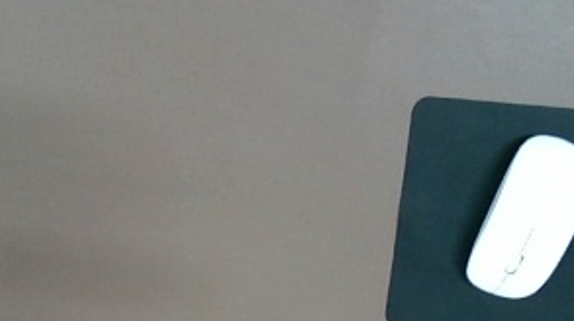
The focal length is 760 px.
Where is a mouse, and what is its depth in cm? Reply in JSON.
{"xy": [529, 214], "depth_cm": 49.6}
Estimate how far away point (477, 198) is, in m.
0.516
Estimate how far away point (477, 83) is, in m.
0.495
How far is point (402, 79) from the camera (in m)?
0.494
